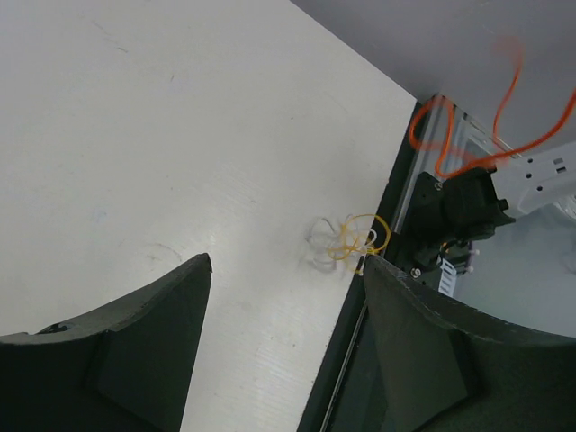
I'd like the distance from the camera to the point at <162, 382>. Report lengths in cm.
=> 9.6
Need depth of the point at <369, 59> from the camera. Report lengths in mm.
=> 700
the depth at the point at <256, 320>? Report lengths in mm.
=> 408
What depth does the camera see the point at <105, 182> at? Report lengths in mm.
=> 391
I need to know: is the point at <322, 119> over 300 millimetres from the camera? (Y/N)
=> Y.
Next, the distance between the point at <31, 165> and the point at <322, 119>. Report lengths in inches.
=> 15.2
